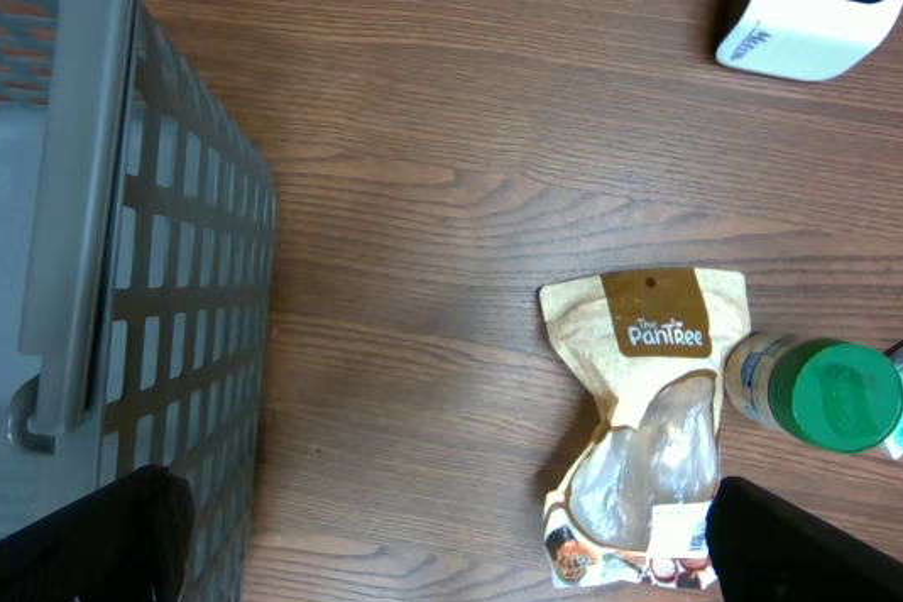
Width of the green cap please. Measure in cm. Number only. 7
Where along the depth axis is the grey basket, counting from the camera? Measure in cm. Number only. 14
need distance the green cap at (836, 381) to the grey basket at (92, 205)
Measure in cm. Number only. 38
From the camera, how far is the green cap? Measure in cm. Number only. 32
